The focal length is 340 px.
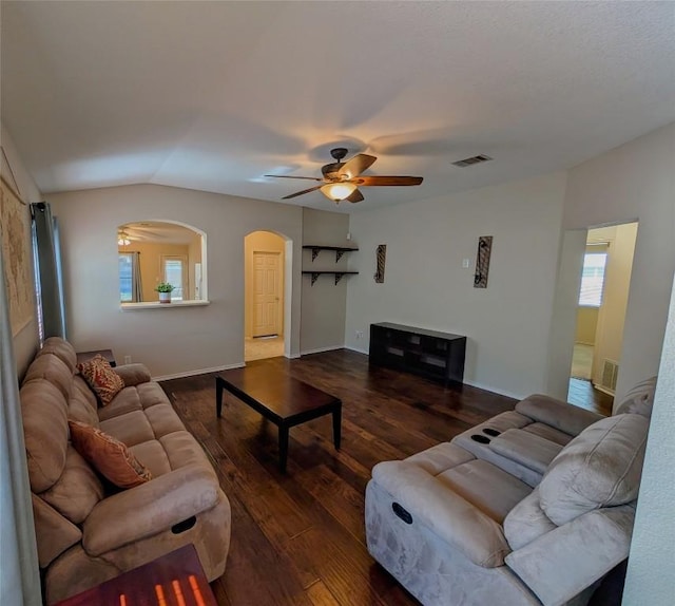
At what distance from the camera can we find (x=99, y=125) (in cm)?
201

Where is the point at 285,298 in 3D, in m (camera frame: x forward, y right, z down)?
(5.71, -0.88, -0.08)

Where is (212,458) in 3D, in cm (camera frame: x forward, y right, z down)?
(271, -100, 125)

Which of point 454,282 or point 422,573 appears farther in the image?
point 454,282

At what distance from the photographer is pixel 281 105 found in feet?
6.82

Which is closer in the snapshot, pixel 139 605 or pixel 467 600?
pixel 139 605

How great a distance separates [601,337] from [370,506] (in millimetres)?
4469

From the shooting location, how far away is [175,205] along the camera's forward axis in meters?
4.32

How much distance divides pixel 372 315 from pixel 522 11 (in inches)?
191

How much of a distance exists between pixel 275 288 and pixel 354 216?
246 centimetres

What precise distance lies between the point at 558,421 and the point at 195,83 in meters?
2.97

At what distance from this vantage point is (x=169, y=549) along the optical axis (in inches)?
57.8

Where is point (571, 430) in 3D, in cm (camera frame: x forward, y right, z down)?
(222, 153, 83)

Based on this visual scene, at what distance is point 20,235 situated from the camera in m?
2.32

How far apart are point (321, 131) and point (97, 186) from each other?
283 centimetres

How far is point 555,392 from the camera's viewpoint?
3.86 m

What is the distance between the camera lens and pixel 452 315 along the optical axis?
4.77m

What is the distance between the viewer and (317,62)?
5.42 feet

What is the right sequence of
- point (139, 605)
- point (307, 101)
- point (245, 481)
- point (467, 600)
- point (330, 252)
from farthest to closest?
point (330, 252) > point (245, 481) > point (307, 101) > point (467, 600) > point (139, 605)

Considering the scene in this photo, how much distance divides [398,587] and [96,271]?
13.9 ft

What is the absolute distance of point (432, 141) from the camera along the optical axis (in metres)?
2.74

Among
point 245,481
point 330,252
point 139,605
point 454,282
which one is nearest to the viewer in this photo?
point 139,605

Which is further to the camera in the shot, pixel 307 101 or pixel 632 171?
pixel 632 171
